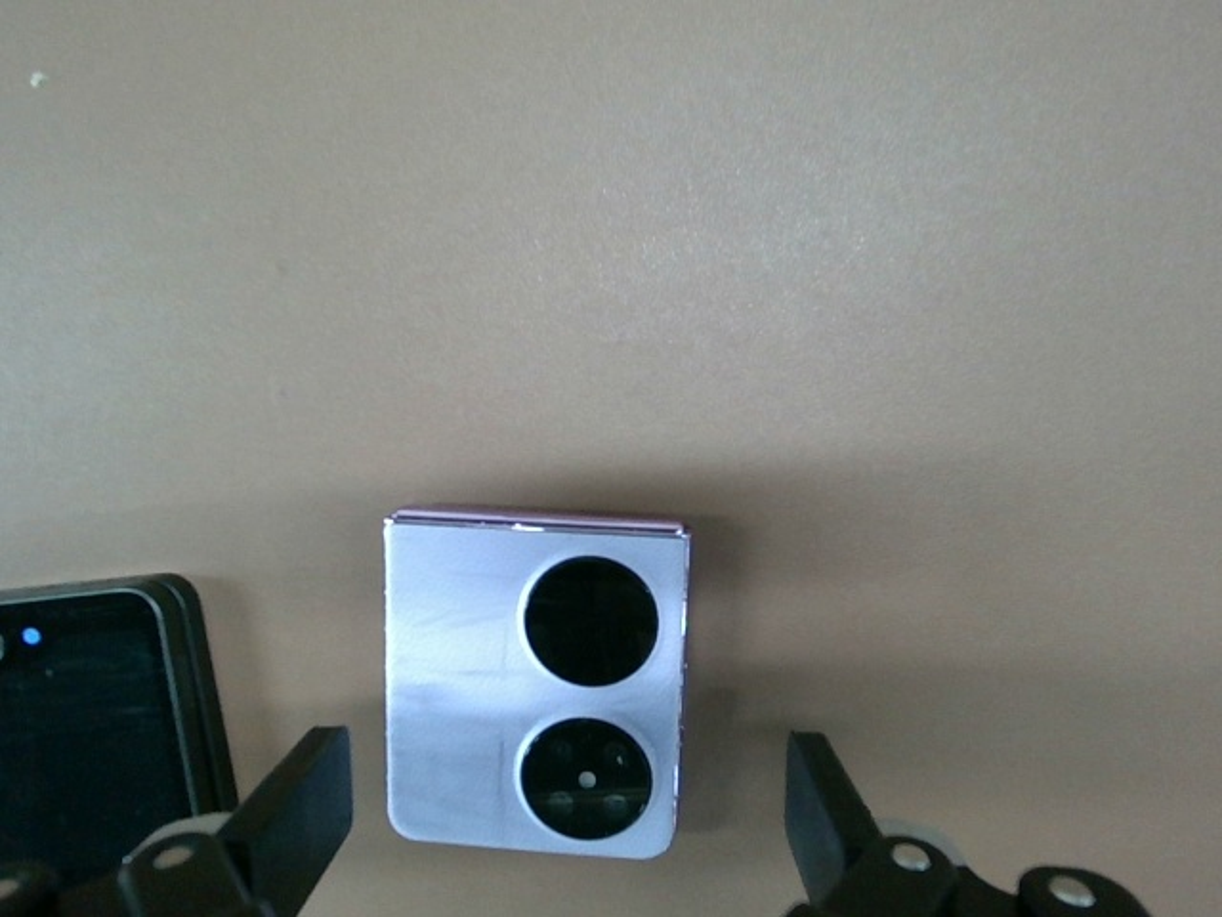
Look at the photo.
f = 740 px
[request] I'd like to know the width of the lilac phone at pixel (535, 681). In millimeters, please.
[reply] 73 mm
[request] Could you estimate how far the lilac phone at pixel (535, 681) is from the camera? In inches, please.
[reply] 7.1 in
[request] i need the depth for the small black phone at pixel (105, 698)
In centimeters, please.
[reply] 19.2 cm
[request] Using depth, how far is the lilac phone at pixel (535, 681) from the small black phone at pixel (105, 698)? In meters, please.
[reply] 0.115 m
